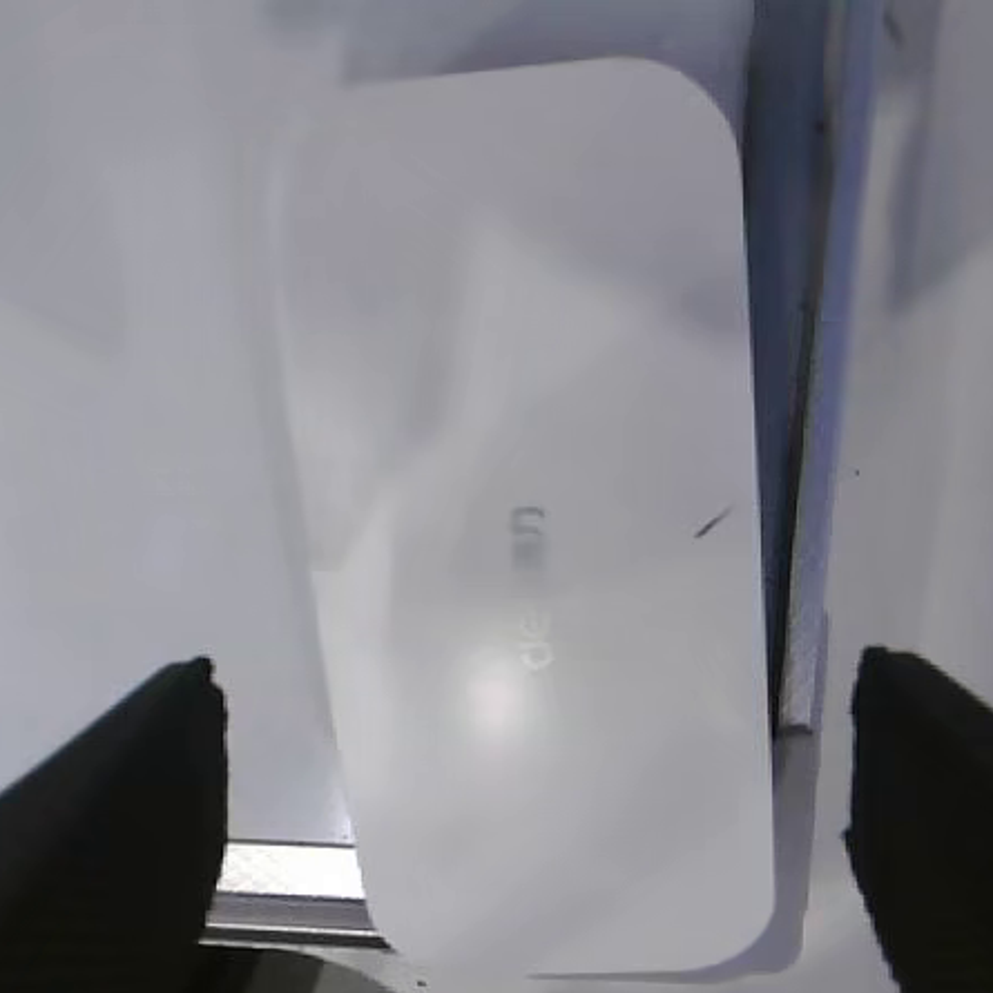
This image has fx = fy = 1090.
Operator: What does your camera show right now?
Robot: A smooth, pale flat object with rounded corners and faint lettering lies between two dark gripper fingers, with whitish surfaces and metallic-looking edges around it.
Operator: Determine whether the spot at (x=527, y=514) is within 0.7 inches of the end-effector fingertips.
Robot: no
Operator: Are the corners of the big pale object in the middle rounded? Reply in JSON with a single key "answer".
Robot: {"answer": "yes"}
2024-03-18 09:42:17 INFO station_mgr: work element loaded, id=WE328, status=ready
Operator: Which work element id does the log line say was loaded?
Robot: The log line says work element WE328 was loaded.
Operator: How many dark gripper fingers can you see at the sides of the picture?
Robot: Two fingers
